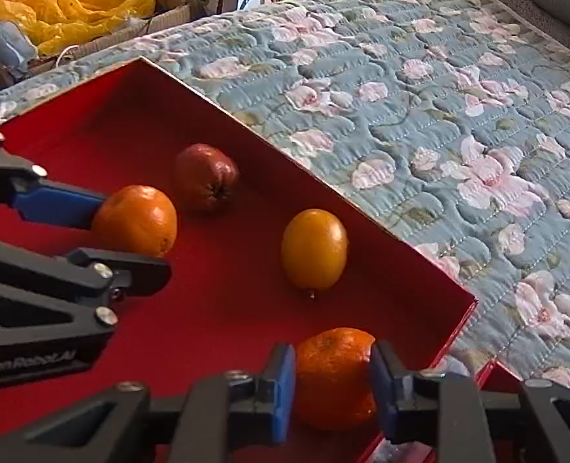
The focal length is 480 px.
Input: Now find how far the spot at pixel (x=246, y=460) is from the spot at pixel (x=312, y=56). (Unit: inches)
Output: It comes to 11 inches.
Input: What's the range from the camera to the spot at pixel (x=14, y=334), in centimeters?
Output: The camera is 11 centimeters from the spot at pixel (x=14, y=334).
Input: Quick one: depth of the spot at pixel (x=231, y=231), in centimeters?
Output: Close to 24 centimeters.
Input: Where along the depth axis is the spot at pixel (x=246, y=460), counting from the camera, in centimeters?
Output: Estimated at 17 centimeters.
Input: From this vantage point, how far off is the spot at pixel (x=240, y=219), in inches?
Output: Close to 10 inches.
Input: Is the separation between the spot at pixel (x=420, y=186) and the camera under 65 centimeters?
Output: yes
